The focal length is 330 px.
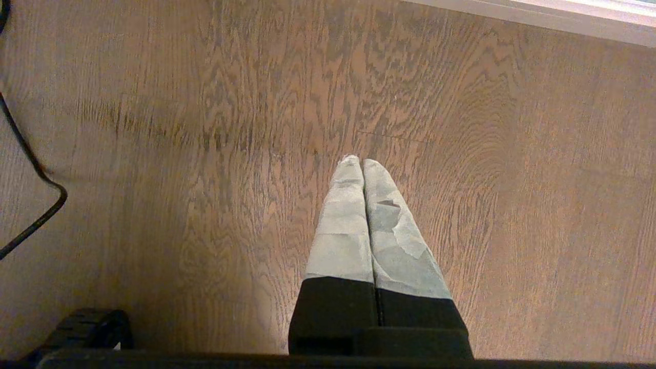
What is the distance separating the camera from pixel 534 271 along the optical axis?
0.584m

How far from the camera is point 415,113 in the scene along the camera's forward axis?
54.8 centimetres

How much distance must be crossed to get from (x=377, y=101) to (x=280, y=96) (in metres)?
0.161

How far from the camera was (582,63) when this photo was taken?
1.806 ft

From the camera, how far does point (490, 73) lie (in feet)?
1.791

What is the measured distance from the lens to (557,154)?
565 millimetres

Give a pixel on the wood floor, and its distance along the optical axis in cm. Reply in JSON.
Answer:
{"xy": [461, 153], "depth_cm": 55.8}

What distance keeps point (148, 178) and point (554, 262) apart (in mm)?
719

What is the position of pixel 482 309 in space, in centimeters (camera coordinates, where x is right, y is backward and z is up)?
(27.6, -58.7, -22.0)

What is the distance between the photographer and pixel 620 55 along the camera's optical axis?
1.809 ft

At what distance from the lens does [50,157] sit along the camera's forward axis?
53.5cm

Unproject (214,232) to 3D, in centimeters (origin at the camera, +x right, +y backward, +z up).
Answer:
(-19.3, -55.5, -7.8)

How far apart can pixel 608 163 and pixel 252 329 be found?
687mm

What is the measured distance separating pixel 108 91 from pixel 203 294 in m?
0.370

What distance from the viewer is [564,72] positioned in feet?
1.807
